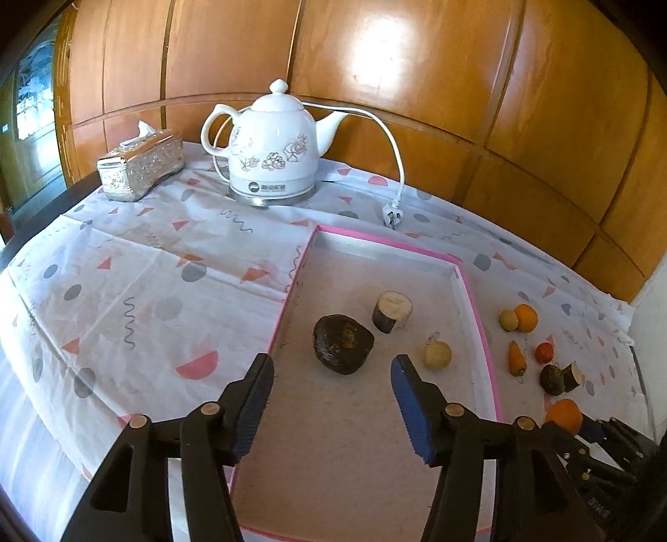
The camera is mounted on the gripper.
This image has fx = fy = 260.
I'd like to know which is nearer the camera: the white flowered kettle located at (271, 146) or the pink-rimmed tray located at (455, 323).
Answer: the pink-rimmed tray
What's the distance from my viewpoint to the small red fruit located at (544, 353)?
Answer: approx. 23.2 cm
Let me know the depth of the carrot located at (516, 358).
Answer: approx. 22.3 cm
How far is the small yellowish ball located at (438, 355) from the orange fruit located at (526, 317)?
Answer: approx. 17.6 cm
